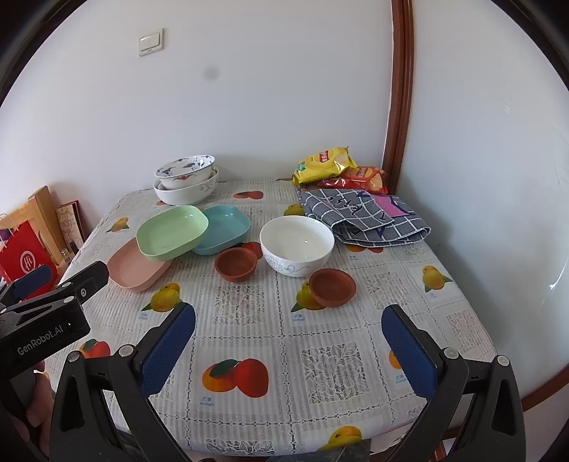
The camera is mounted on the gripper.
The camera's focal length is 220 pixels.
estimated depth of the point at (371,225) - 441 mm
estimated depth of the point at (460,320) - 277 mm
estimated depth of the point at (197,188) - 503 mm
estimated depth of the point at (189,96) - 509 mm
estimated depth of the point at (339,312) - 310 mm
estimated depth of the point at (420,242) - 450 mm
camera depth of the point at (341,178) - 590 mm
